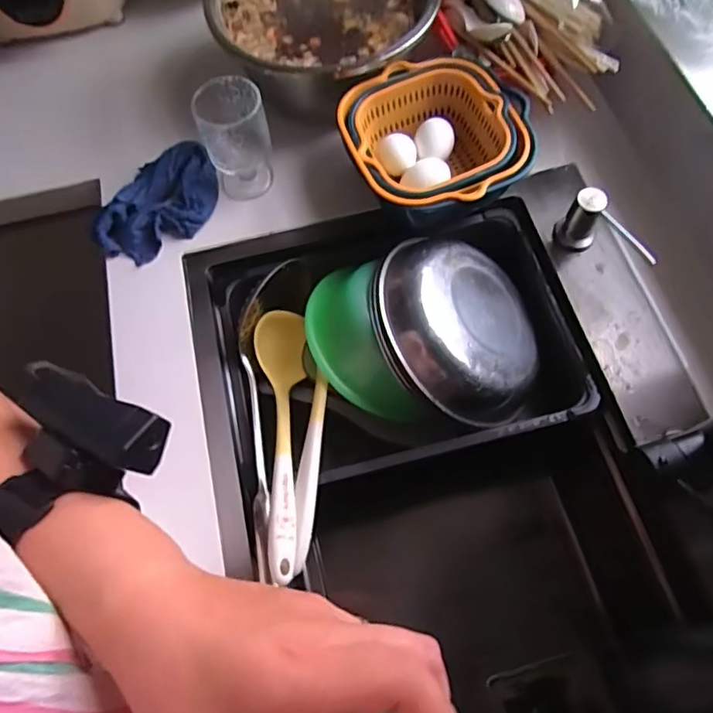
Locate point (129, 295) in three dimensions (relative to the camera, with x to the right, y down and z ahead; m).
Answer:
(-0.250, -0.068, 0.608)

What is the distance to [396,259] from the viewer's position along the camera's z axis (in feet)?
1.835

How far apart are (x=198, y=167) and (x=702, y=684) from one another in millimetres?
618

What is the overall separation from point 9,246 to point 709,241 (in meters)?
0.871

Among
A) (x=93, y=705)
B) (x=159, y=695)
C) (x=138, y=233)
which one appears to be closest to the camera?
(x=159, y=695)

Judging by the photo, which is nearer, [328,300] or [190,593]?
[190,593]

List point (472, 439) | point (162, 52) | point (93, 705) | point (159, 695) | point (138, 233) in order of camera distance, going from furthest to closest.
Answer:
point (162, 52) → point (138, 233) → point (472, 439) → point (93, 705) → point (159, 695)

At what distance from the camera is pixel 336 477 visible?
0.520 metres

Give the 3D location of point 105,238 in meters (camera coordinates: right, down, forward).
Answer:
(-0.273, -0.128, 0.600)

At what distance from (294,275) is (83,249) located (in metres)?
0.320

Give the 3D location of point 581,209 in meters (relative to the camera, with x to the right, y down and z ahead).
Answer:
(0.222, -0.145, 0.546)

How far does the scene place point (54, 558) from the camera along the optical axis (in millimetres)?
239

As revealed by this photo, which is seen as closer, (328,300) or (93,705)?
(93,705)

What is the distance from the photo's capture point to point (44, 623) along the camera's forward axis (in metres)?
0.224

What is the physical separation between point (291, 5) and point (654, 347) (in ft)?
1.826

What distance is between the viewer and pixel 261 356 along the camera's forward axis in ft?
2.044

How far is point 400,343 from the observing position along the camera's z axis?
1.813ft

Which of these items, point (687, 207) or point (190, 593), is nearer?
point (190, 593)

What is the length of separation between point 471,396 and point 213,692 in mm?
369

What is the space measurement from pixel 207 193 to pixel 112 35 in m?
0.367

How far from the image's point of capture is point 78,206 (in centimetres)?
69.1

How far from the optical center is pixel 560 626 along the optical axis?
66.6 centimetres

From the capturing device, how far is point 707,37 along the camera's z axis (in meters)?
0.526
